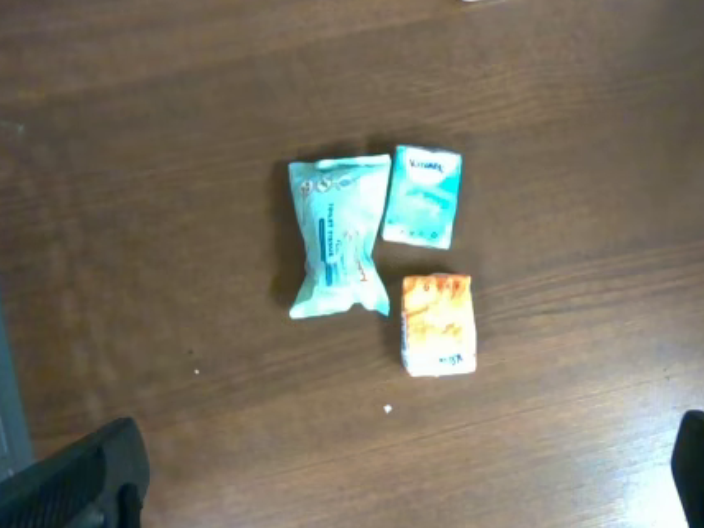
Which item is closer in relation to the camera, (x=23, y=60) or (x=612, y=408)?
(x=612, y=408)

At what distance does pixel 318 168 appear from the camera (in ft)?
1.361

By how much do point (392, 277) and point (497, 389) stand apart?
124 mm

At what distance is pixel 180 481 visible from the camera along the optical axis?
1.415 ft

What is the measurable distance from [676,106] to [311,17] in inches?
12.70

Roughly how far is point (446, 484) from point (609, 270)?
21.9 cm

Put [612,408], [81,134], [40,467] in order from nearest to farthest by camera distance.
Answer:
1. [40,467]
2. [612,408]
3. [81,134]

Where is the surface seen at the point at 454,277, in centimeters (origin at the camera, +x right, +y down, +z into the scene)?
(7.9, 1.0, 40.4)

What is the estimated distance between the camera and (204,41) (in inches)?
17.87

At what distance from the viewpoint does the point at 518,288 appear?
42.6 centimetres

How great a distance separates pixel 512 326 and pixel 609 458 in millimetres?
133

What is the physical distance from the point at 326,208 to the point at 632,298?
262mm

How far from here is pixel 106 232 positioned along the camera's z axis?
447 mm

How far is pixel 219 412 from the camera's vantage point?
43.3cm

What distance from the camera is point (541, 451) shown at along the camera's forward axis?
41.7cm

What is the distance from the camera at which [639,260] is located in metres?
0.422

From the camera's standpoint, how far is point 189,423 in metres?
0.434

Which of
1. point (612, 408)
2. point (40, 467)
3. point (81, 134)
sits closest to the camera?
point (40, 467)

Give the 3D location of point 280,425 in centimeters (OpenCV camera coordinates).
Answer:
(-5.5, 12.6, 43.0)

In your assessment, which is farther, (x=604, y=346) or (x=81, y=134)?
(x=81, y=134)

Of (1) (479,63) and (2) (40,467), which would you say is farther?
(1) (479,63)

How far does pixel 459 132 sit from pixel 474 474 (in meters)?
0.279

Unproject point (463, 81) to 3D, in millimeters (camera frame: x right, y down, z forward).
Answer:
(94, -154, 441)
